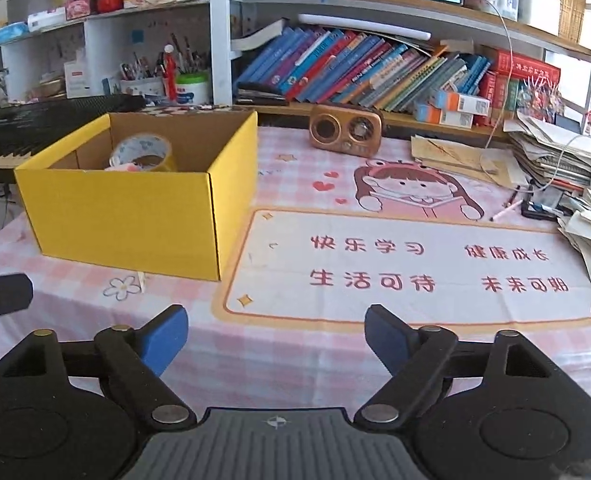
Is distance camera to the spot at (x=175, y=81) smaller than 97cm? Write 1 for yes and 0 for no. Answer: 1
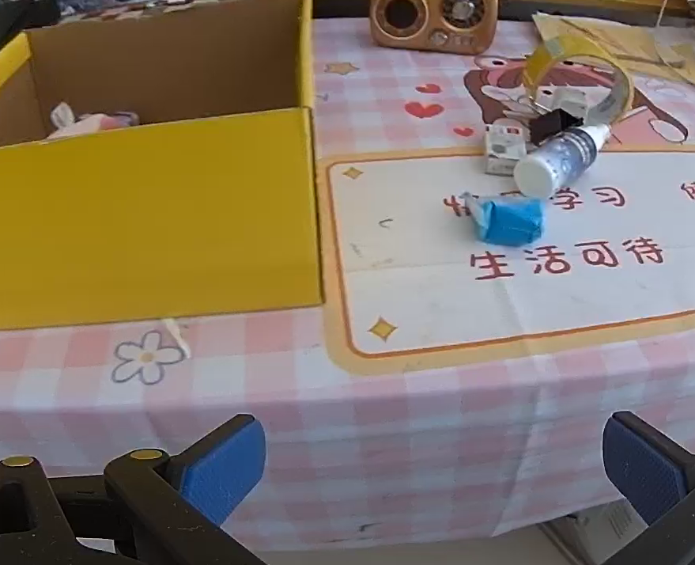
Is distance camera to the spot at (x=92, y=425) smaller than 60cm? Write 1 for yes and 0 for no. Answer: 1
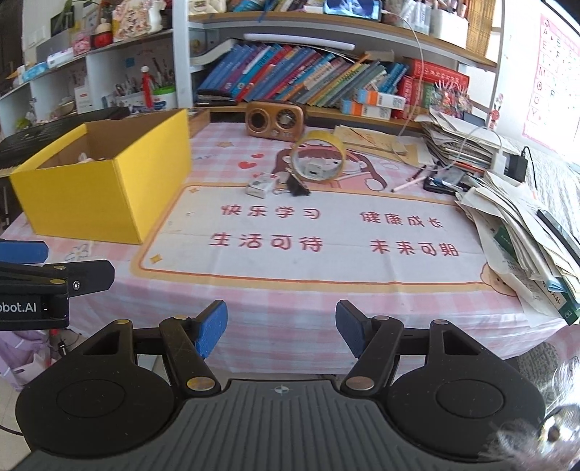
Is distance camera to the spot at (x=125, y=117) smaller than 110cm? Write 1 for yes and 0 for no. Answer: 1
